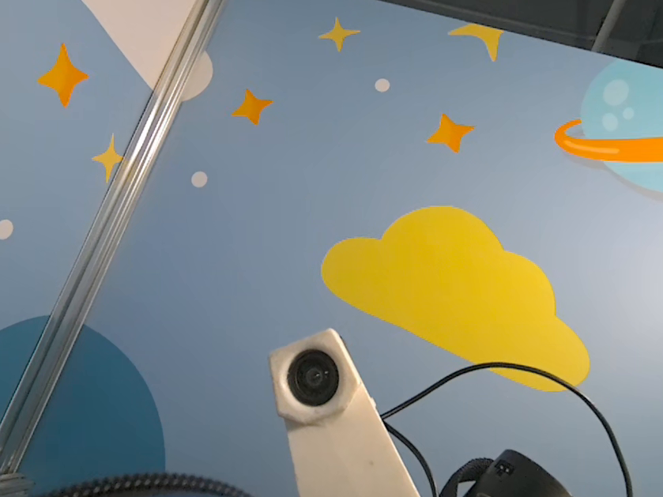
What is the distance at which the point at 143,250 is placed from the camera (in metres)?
0.802

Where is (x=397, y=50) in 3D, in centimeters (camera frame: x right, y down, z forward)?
(9.7, -27.3, 80.9)

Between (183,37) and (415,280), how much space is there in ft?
1.696

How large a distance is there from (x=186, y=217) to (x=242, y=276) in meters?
0.129

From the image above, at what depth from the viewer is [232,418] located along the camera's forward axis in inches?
28.34

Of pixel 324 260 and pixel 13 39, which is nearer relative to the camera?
pixel 13 39

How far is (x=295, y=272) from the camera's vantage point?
75.5cm

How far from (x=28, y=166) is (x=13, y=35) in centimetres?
14.7

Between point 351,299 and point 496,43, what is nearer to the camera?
point 351,299

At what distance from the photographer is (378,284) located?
0.732 metres

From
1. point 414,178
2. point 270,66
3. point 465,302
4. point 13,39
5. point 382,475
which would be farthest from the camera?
point 270,66

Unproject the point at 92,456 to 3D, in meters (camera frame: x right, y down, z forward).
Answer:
(-0.346, 0.280, 0.739)

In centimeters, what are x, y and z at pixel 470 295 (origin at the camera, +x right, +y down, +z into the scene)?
(18.0, 6.0, 70.9)

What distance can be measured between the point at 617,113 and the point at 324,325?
0.473 meters

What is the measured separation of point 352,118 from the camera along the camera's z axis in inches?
31.29

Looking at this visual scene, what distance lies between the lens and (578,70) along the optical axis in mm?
756

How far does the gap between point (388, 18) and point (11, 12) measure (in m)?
0.513

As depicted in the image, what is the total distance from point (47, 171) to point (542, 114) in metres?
0.669

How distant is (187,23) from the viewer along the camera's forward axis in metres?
0.853

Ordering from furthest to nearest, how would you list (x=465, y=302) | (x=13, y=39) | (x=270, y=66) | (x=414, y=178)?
(x=270, y=66), (x=414, y=178), (x=465, y=302), (x=13, y=39)

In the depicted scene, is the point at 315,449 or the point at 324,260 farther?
the point at 324,260

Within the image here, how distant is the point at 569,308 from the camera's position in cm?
68.6

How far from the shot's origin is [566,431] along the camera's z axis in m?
0.655
